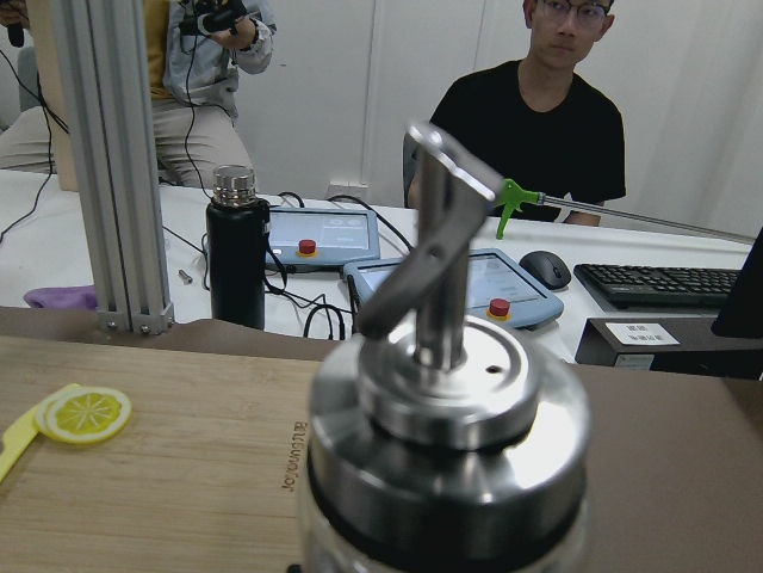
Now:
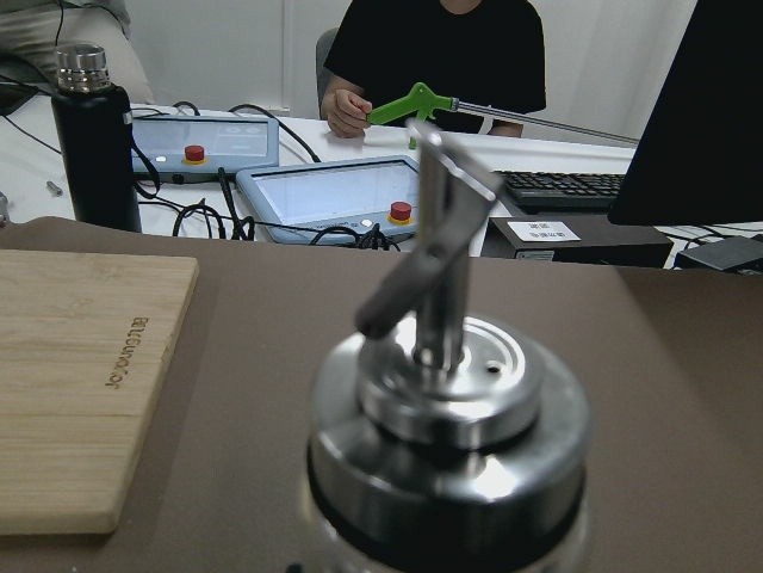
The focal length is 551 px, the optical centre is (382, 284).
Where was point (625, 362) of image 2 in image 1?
[742, 483]
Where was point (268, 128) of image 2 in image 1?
[368, 220]
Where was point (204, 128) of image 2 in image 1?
[311, 220]
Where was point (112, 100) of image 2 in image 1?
[257, 213]
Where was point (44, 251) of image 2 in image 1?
[211, 354]
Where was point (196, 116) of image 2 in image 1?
[301, 207]
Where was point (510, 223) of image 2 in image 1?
[609, 325]
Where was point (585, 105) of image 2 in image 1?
[660, 184]
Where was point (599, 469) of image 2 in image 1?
out of view
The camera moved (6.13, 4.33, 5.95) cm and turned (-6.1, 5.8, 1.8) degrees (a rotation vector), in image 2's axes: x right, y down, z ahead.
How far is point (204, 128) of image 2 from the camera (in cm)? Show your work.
In image 1: (311, 220)
Lens distortion: small
Without the rotation = (311, 220) rotated by (6.1, -5.8, -1.8) degrees = (248, 161)
Shift in x = 248 − 204 = 44 px
Pixels from centre = 248 − 382 = -134 px
Depth = (focal length × move right − pixels from centre × move ahead) ÷ shift = (551 × 6.13 − (-134) × 5.95) ÷ 44 = (3377.63 − (-797.3)) ÷ 44 = 4174.93 ÷ 44 = 94.9 cm
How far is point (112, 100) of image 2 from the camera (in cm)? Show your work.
In image 1: (257, 213)
Lens distortion: small
Without the rotation = (257, 213) rotated by (6.1, -5.8, -1.8) degrees = (190, 154)
Shift in x = 190 − 112 = 78 px
Pixels from centre = 190 − 382 = -192 px
Depth = (focal length × move right − pixels from centre × move ahead) ÷ shift = (551 × 6.13 − (-192) × 5.95) ÷ 78 = (3377.63 − (-1142.4)) ÷ 78 = 4520.03 ÷ 78 = 57.9 cm
